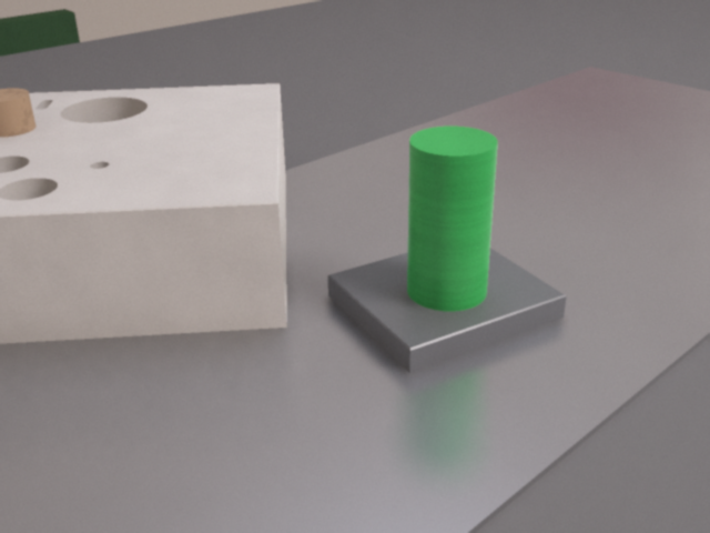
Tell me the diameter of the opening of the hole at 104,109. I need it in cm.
3.6 centimetres
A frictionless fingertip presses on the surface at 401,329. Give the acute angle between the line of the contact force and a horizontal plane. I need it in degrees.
89°
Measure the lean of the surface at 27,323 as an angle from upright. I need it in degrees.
0°
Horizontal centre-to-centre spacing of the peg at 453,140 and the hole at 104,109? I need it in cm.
16.4 centimetres
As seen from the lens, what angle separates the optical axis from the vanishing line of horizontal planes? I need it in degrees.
29°
